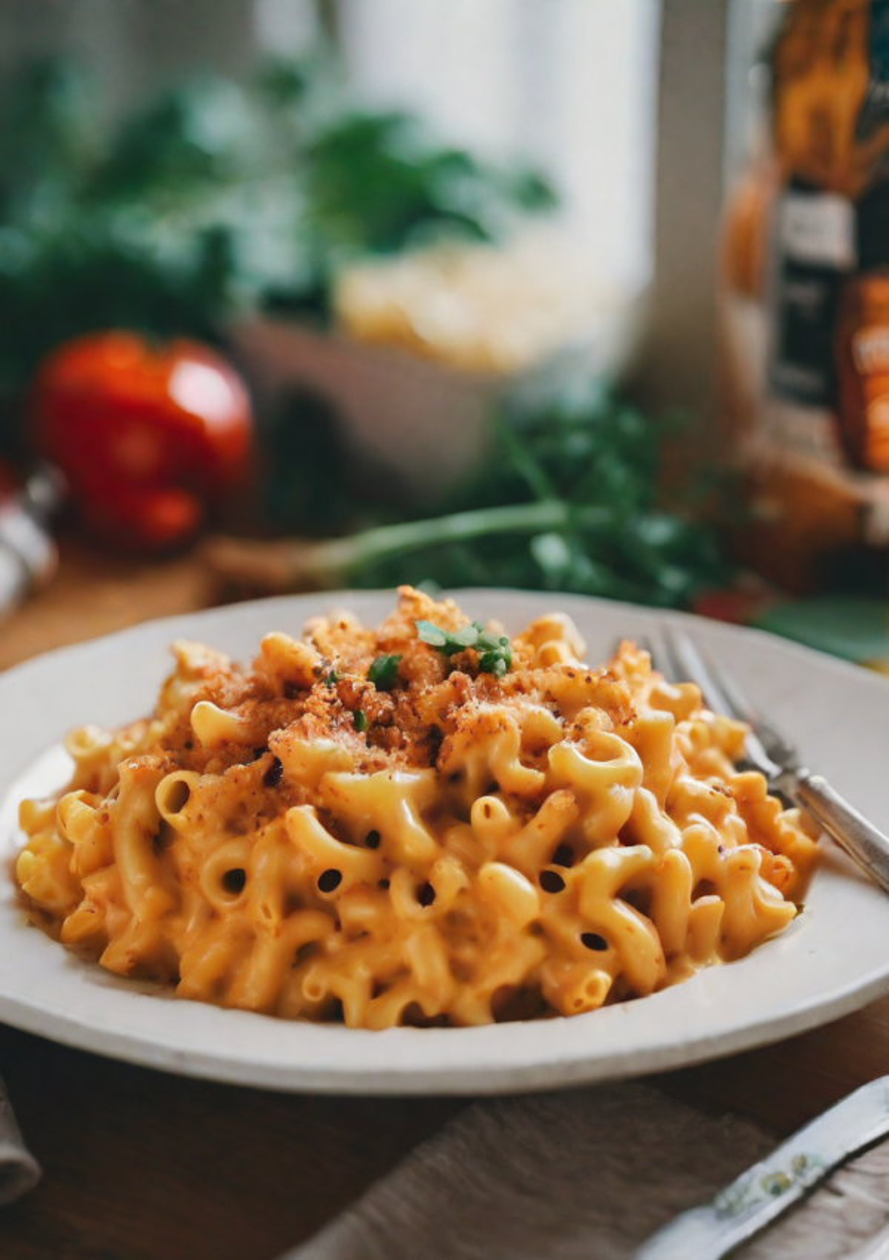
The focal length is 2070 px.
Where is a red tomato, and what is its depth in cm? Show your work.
Location: (142, 432)
Opposite edges: (52, 353), (217, 495)
Size in pixels = √((217 - 52)² + (495 - 353)²) = 218 px
True size ≈ 7.7 cm
Distance = focal length · true size / size in pixels = 2070 · 7.7 / 218 = 73.1 cm
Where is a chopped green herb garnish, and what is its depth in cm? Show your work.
Location: (470, 639)
Opposite edges: (417, 627), (511, 658)
Size in pixels = √((511 - 417)² + (658 - 627)²) = 99 px
True size ≈ 2.2 cm
Distance = focal length · true size / size in pixels = 2070 · 2.2 / 99 = 46.0 cm
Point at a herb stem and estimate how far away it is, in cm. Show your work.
Location: (385, 544)
Opposite edges: (217, 571), (608, 509)
Size in pixels = √((608 - 217)² + (571 - 509)²) = 396 px
True size ≈ 12.4 cm
Distance = focal length · true size / size in pixels = 2070 · 12.4 / 396 = 64.8 cm
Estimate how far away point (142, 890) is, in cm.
43.5
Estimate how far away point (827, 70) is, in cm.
59.0
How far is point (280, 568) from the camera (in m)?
0.648
